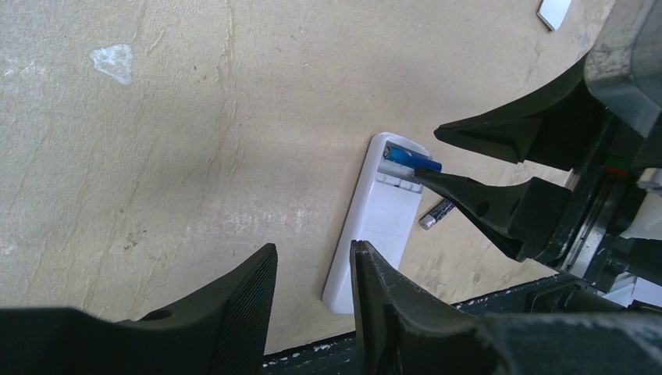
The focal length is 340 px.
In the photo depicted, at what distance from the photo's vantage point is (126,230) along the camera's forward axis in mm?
170

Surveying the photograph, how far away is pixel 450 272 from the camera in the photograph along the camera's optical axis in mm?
326

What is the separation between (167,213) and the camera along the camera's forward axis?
7.01 inches

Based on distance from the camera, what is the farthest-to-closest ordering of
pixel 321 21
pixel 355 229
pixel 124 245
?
pixel 355 229, pixel 321 21, pixel 124 245

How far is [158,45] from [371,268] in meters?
0.144

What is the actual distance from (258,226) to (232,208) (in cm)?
2.1

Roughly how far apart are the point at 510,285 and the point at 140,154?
406 mm

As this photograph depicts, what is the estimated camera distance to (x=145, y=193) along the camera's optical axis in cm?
17.0

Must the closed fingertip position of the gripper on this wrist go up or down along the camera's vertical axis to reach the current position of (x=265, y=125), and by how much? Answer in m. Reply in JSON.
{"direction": "up", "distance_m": 0.062}

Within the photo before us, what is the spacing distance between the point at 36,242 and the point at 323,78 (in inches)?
6.64

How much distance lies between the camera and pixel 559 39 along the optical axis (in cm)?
33.1

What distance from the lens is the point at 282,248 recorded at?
221 mm

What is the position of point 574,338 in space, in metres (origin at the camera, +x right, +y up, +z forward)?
(0.023, -0.014, 0.032)

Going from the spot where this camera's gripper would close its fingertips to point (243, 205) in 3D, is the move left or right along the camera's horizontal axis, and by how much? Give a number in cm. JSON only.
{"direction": "left", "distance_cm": 4.7}

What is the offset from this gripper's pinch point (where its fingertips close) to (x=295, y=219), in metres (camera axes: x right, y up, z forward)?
(-0.019, 0.005, 0.072)

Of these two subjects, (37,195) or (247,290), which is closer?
(247,290)

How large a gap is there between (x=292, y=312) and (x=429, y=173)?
5.31 inches

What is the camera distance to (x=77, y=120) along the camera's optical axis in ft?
0.489

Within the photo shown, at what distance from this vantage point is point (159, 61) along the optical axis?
160 mm

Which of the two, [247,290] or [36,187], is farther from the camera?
[36,187]

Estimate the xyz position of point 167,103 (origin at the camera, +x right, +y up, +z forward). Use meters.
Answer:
(-0.084, 0.043, 0.166)

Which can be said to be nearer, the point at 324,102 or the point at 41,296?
the point at 41,296

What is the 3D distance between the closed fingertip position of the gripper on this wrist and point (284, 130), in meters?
0.084

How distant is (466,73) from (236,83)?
0.188m

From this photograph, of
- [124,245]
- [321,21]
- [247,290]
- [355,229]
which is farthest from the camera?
[355,229]

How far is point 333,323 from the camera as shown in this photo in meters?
0.260

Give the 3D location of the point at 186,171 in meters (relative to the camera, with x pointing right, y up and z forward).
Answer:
(-0.080, 0.010, 0.178)
